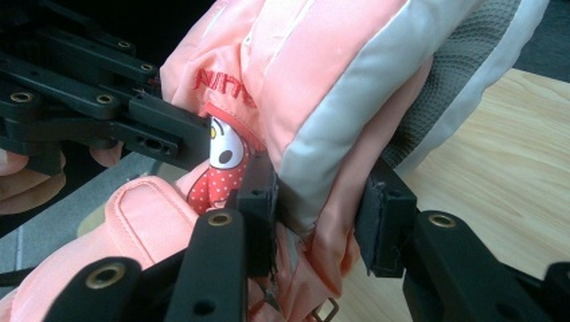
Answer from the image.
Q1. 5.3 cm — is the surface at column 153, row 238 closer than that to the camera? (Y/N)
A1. N

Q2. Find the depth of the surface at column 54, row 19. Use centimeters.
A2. about 13.7 cm

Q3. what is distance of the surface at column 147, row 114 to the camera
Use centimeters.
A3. about 11.0 cm

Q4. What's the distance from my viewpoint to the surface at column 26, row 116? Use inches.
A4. about 3.4 in

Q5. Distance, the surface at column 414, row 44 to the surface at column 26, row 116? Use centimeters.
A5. about 11.0 cm

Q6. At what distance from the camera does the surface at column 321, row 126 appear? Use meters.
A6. about 0.072 m

